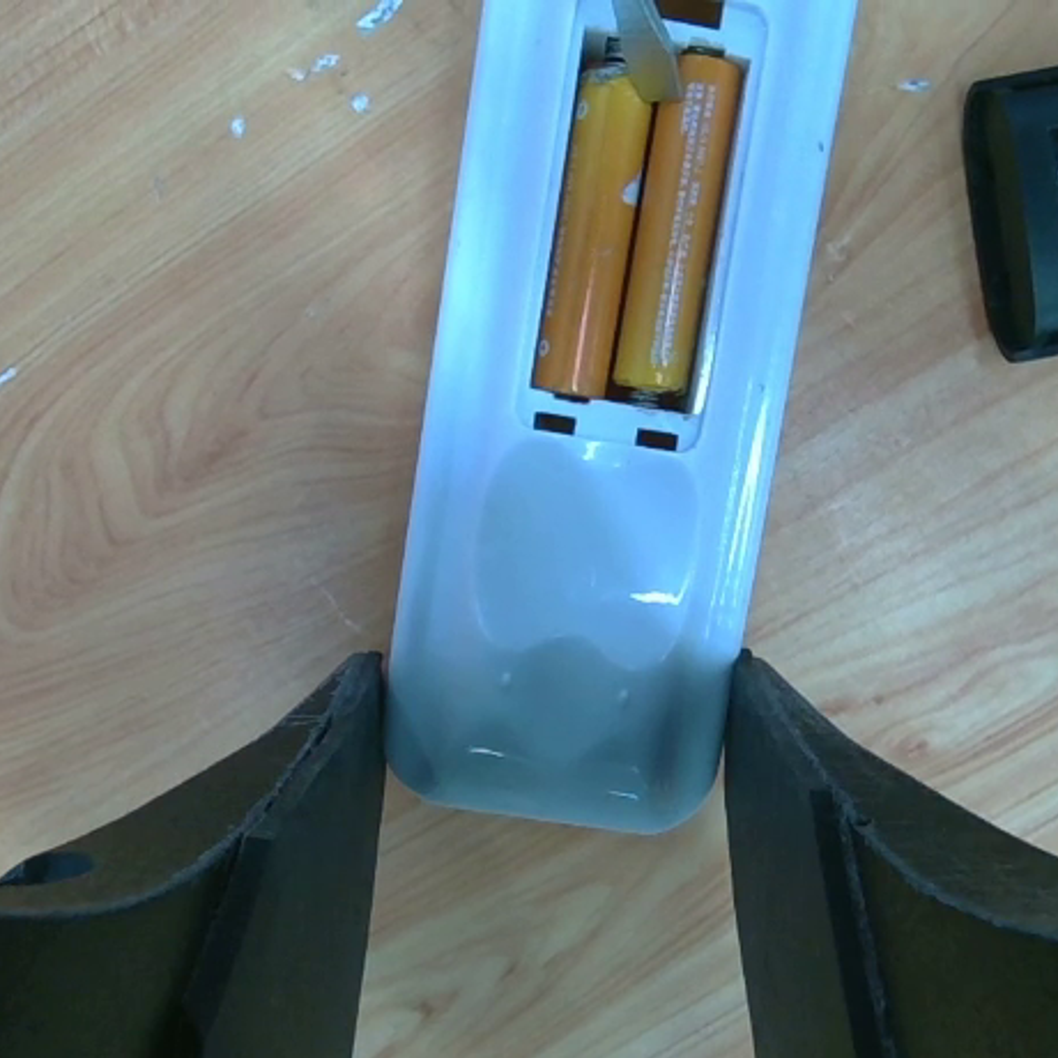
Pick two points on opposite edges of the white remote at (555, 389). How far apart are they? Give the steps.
Physical span ≈ 4.8 cm
Endpoints: (432, 372), (780, 422)
Apparent span = √((780 − 432)² + (422 − 372)²) = 352 px
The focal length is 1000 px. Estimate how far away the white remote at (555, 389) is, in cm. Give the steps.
Distance = focal length × physical span / apparent span = 1000 × 4.8 / 352 = 13.6 cm
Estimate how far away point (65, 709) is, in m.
0.153
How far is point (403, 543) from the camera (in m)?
0.151
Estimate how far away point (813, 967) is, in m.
0.096
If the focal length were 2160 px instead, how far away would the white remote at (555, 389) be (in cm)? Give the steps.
Distance = focal length × physical span / apparent span = 2160 × 4.8 / 352 = 29.5 cm
